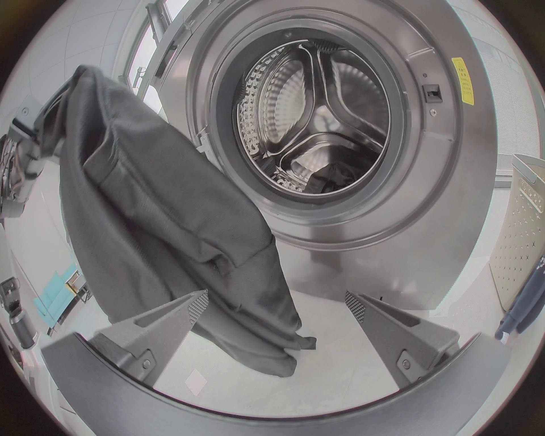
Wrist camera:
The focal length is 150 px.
Operator: Quick one: depth of the spot at pixel <322, 102>?
Robot: ~0.345 m
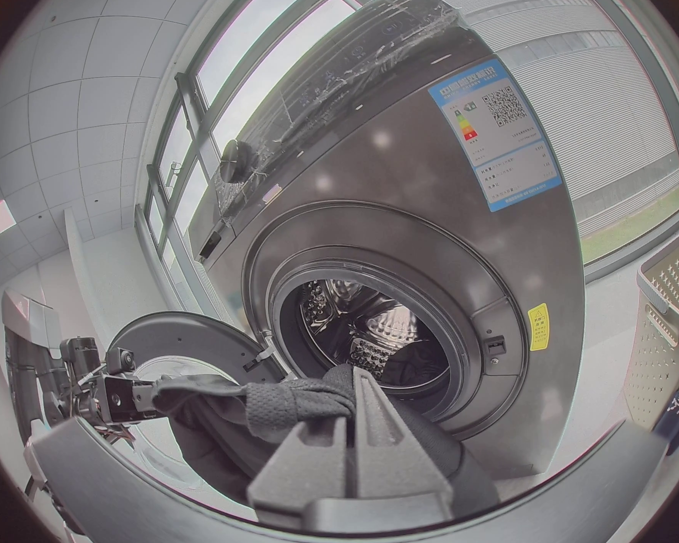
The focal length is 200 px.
Operator: Quick one: depth of the spot at pixel <233, 169>?
Robot: ~0.217 m
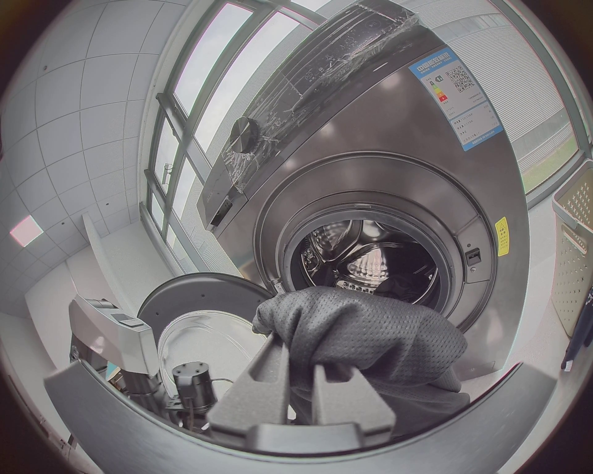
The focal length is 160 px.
Operator: Quick one: depth of the spot at pixel <361, 156>?
Robot: ~0.171 m
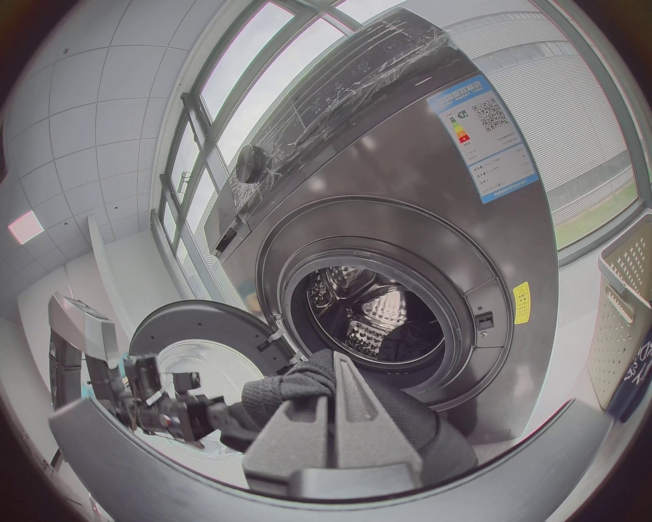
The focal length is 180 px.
Operator: Quick one: depth of the spot at pixel <456, 287>?
Robot: ~0.172 m
